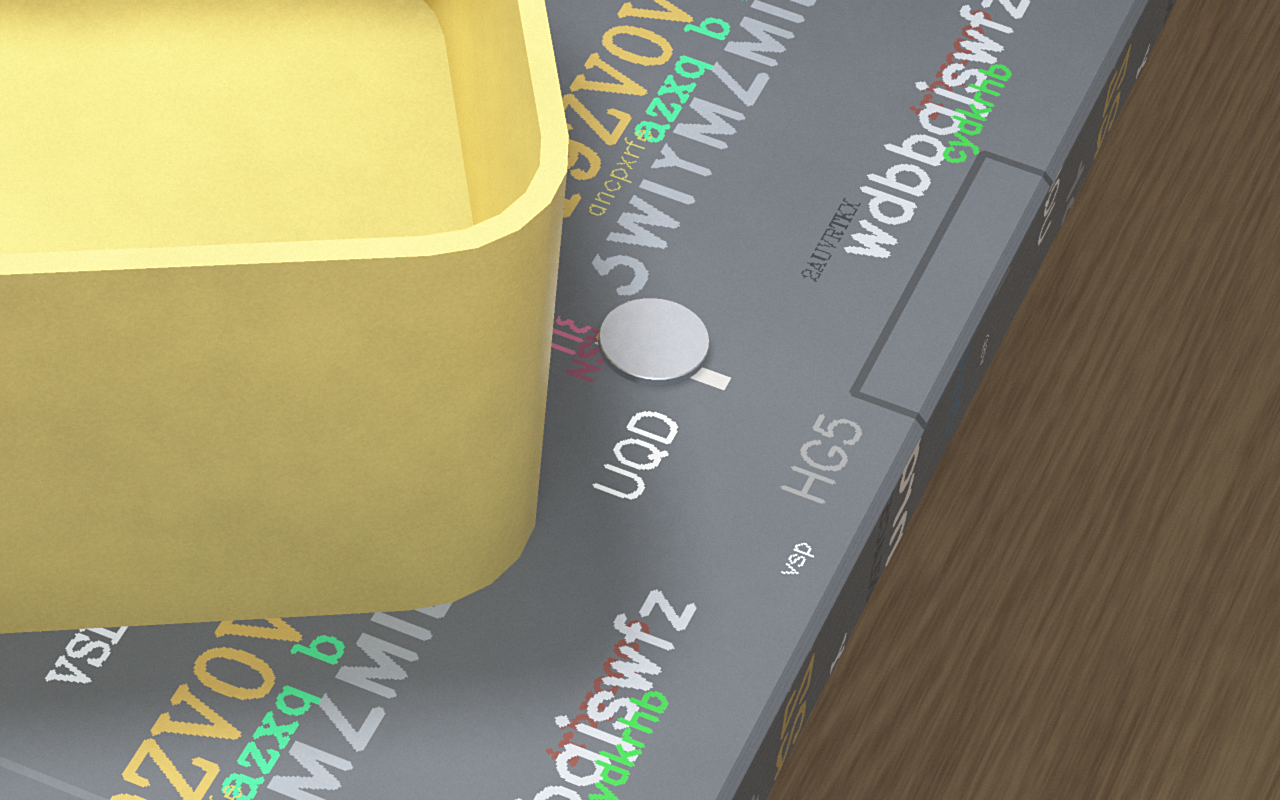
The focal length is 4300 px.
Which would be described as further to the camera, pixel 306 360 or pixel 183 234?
pixel 183 234

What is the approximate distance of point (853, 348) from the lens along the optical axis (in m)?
0.761

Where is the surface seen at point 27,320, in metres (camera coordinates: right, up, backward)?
(-0.093, 0.012, -0.649)

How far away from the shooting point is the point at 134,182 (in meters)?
0.771

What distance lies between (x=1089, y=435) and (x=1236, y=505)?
61 mm

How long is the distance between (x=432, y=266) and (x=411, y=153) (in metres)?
0.131

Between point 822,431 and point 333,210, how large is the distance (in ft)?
0.321

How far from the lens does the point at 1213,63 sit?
1750 millimetres

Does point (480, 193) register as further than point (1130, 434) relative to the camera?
No

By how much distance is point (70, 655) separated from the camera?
0.701m

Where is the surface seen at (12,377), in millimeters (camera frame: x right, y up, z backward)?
(-96, 3, -658)

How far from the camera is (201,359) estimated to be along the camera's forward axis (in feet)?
2.168

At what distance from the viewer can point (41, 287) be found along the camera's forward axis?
64.4 cm

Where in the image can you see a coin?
(654, 342)

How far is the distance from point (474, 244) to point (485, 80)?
0.093 metres

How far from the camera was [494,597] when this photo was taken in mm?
716

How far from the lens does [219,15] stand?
80.2 cm

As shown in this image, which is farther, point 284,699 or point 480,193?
point 480,193
